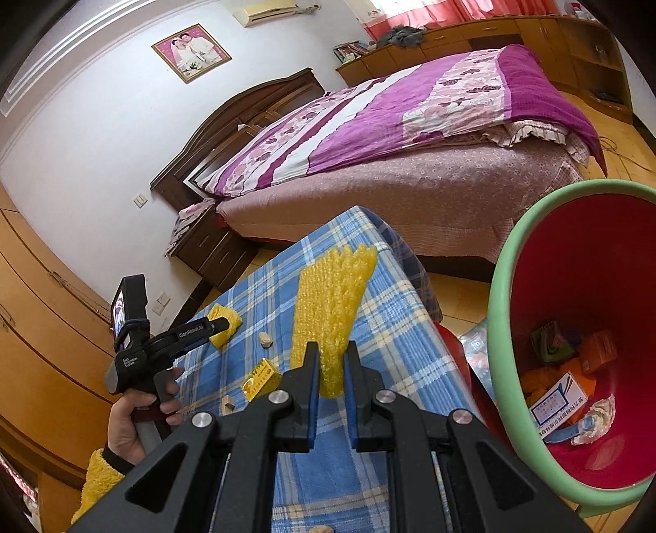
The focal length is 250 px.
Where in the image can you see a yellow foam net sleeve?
[331, 302]

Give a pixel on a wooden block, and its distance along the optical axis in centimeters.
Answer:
(228,404), 23.8 centimeters

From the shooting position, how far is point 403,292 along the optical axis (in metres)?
0.215

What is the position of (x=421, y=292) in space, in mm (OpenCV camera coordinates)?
(211, 17, 547)

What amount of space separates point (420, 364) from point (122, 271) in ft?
6.897

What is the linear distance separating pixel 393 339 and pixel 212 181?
189.0 cm

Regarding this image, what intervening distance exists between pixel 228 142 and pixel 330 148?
58.09 inches

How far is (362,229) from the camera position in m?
0.308

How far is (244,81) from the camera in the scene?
5.701 feet

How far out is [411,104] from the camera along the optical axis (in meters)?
0.654

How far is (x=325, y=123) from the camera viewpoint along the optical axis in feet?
4.141

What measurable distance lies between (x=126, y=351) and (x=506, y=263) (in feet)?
1.041

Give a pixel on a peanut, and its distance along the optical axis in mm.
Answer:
(266,338), 272 mm

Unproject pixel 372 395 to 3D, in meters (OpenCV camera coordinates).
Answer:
(0.015, 0.037, 0.079)

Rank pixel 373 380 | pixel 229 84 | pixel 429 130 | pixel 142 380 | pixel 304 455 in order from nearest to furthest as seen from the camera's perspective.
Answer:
pixel 373 380
pixel 304 455
pixel 142 380
pixel 429 130
pixel 229 84

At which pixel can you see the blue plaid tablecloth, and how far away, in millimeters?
(393, 324), 201 millimeters

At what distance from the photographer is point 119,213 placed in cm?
136.6

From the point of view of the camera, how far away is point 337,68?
7.692ft

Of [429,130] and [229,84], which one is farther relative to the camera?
[229,84]

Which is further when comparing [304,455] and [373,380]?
[304,455]

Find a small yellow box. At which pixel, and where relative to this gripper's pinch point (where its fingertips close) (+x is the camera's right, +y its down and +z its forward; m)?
(260, 378), offset (-0.067, 0.053, 0.094)

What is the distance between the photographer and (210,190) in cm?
163.3
